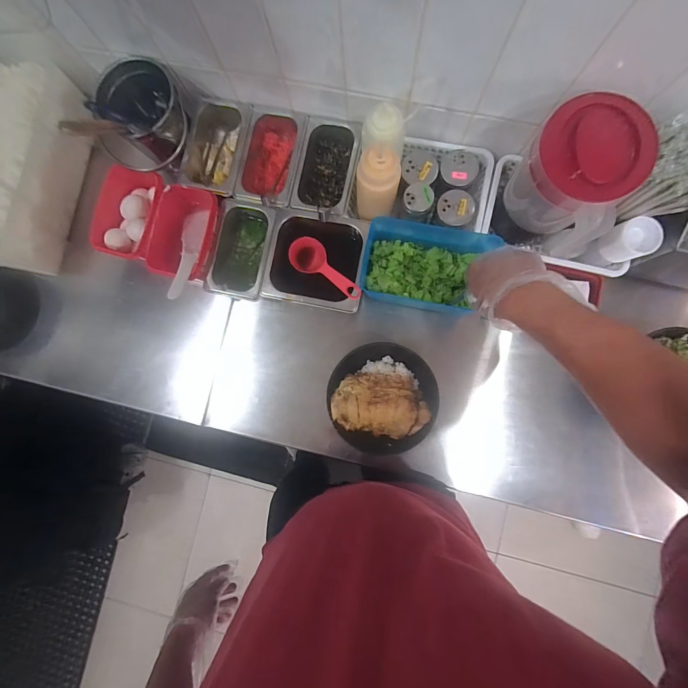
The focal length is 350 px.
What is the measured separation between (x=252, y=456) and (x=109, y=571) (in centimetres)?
74.7

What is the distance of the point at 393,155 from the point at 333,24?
0.173 meters

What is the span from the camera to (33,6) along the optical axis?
1.713 ft

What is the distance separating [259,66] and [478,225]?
0.439 m

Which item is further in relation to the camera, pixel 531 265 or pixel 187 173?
pixel 187 173

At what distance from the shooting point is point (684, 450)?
25.9 centimetres

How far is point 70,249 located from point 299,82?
1.824 ft

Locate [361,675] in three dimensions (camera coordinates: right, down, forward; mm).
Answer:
(11, 204, 212)

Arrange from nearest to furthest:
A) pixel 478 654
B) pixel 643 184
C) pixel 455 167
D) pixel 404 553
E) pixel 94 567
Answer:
pixel 478 654, pixel 404 553, pixel 643 184, pixel 455 167, pixel 94 567

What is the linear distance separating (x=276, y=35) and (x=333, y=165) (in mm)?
215

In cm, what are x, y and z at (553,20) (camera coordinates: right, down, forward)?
(22.8, -35.2, 37.6)

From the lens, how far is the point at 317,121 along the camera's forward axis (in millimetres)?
617

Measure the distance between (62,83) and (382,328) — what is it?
0.716 m

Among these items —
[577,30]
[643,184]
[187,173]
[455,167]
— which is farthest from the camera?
[187,173]

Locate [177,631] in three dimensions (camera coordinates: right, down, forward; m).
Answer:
(-0.247, 0.424, 0.510)

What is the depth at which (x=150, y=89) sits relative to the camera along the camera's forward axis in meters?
0.603

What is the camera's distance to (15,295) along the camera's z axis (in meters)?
0.676

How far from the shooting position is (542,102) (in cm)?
48.0

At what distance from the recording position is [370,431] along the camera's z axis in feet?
1.959

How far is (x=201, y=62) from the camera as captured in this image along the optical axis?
55.6 centimetres

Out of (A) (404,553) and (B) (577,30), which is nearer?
(A) (404,553)

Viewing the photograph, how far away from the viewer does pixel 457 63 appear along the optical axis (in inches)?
17.90

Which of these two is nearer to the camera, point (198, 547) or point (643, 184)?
point (643, 184)
